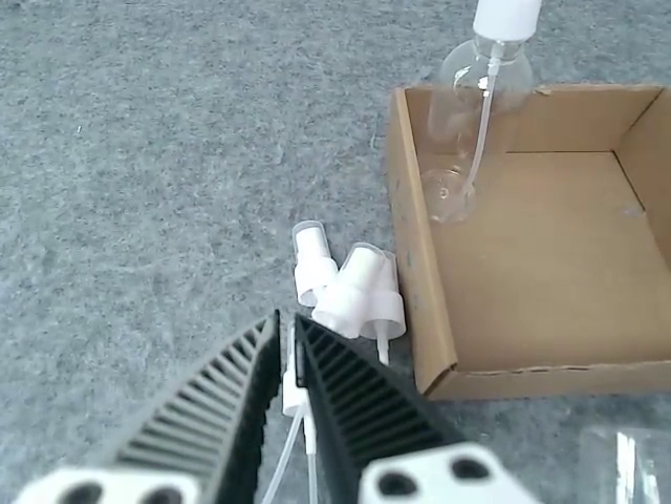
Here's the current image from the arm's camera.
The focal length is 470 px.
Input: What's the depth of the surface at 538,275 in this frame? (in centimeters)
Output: 27.7 centimeters
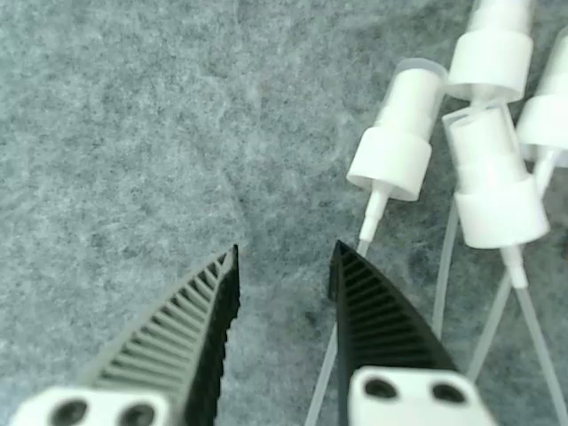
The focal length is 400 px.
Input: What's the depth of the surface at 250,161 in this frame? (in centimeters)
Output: 13.1 centimeters
